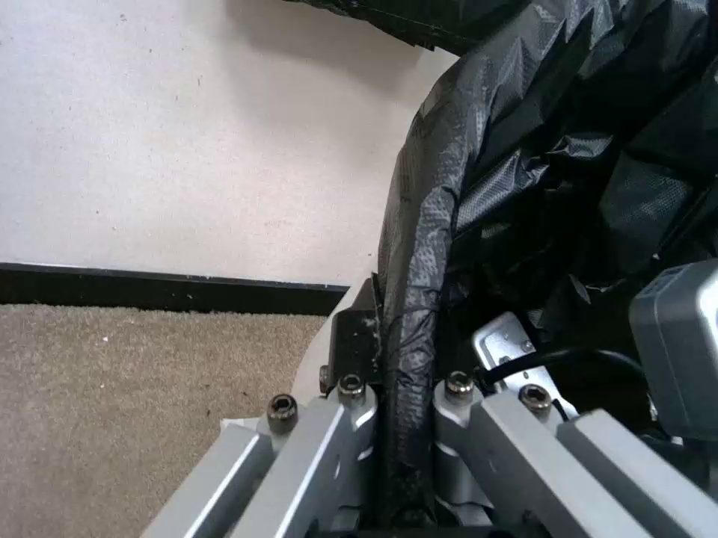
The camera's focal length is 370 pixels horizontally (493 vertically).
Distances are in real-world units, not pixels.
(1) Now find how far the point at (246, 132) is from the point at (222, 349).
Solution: 26.0cm
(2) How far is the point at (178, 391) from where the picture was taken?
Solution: 52.0cm
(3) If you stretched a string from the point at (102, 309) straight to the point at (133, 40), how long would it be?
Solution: 31.7cm
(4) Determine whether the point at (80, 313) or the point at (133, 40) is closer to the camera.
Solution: the point at (133, 40)
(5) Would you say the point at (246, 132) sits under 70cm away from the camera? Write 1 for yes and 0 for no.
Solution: 1
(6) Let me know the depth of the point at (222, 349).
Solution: 58.0cm
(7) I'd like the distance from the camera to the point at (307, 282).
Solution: 64.6cm
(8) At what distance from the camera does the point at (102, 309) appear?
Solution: 55.5cm
